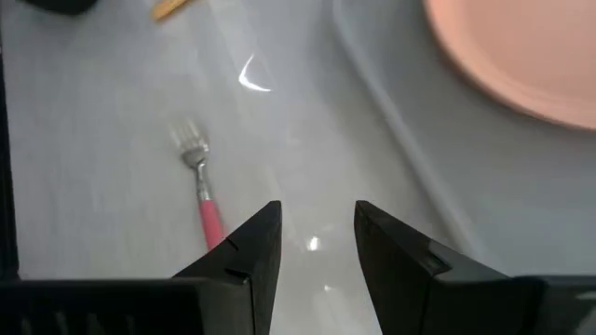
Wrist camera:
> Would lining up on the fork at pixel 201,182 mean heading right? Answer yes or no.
no
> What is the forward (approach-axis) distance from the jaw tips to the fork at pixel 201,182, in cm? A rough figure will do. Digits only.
15
